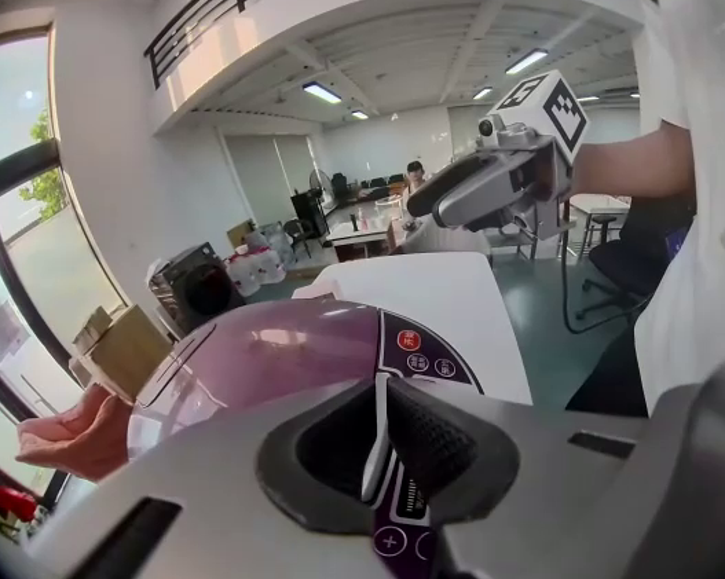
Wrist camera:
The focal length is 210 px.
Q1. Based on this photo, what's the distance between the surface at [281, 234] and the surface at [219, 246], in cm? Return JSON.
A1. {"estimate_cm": 105.8}

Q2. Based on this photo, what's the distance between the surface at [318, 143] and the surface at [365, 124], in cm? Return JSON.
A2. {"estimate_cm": 142.5}

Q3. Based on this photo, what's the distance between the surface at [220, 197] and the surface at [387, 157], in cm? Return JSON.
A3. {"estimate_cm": 439.2}

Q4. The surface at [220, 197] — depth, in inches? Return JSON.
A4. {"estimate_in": 109.4}

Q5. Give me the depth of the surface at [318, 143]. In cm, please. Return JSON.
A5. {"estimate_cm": 507.9}

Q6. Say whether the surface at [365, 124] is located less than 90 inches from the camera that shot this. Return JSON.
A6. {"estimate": false}

